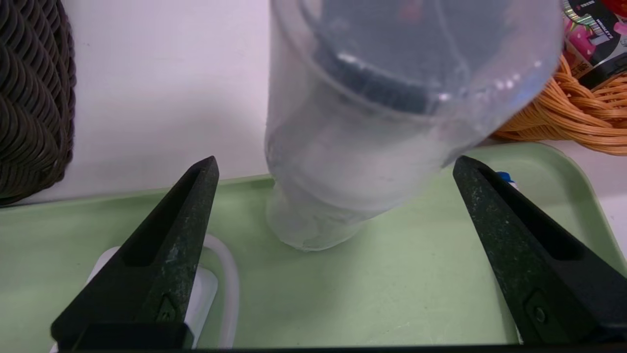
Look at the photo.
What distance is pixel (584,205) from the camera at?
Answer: Roughly 19.5 cm
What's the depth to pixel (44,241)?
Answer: Roughly 16.6 cm
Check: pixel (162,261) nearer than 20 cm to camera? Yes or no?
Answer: Yes
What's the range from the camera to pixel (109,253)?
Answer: Roughly 16.6 cm
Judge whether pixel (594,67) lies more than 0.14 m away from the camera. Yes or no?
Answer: Yes
